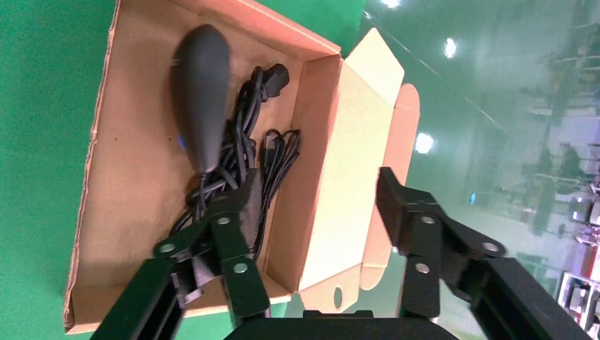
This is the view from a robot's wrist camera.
The mouse has a width of 1.6 in.
In camera coordinates, the mouse has a depth of 8.9 in.
The span of the mouse along its longest direction is 4.4 in.
